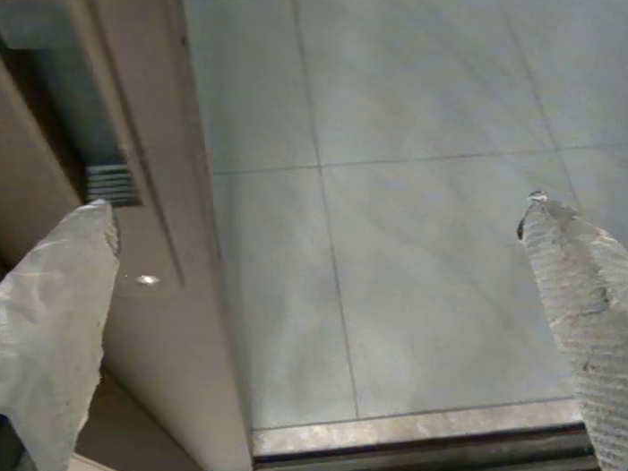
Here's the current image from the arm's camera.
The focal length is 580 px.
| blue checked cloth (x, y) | Blue checked cloth not visible |
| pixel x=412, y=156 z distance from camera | 1.4 m |
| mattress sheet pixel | No mattress sheet in this image |
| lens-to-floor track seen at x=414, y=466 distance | 1.1 m |
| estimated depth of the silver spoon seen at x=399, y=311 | Not in view |
